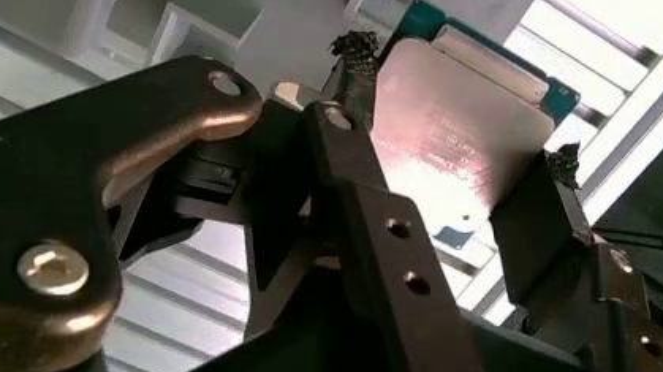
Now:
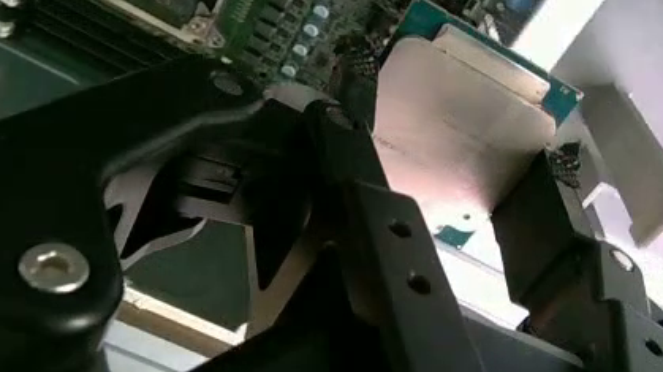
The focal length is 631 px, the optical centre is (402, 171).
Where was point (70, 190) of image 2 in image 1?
on the gripper
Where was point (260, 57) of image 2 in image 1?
out of view
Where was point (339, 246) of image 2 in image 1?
on the gripper
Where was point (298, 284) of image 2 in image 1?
on the gripper
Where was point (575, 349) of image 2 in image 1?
on the gripper
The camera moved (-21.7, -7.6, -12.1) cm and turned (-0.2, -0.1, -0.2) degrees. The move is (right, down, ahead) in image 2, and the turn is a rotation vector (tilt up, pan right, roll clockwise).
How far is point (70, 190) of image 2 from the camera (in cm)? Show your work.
In image 1: it moves with the camera, so can't triangulate
Estimated depth: about 7.2 cm
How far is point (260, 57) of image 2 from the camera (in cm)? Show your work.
In image 1: out of view, so can't triangulate
Estimated depth: about 36.9 cm
